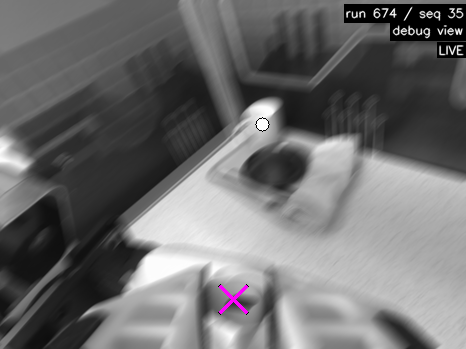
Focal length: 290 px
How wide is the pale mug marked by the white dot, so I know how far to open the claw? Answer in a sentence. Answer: The pale mug marked by the white dot is approximately 11.0 cm in width.
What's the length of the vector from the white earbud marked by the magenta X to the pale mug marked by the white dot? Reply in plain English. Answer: Straight-line distance, the white earbud marked by the magenta X to the pale mug marked by the white dot: 61.2 cm.
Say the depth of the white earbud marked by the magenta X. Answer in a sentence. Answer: In this image, the depth of the white earbud marked by the magenta X is roughly 8.4 cm.
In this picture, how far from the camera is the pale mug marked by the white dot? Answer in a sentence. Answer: Looking through the camera, the pale mug marked by the white dot is about 67.0 cm away.
